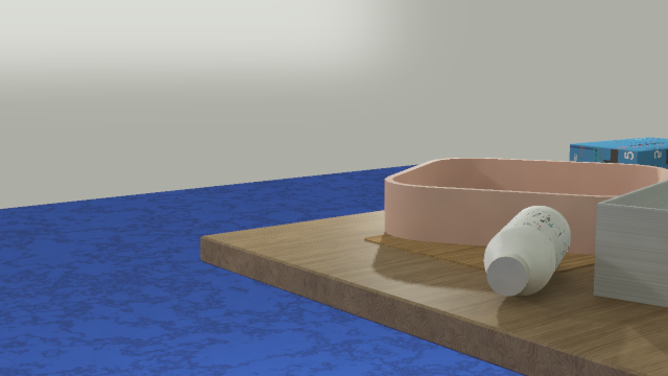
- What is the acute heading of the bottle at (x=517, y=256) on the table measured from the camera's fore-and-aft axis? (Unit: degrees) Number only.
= 21
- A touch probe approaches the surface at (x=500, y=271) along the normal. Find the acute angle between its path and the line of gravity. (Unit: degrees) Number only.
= 90
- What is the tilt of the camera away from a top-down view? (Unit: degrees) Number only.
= 81
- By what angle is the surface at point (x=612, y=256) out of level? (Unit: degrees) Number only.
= 90
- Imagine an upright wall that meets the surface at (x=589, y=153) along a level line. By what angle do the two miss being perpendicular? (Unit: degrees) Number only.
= 90
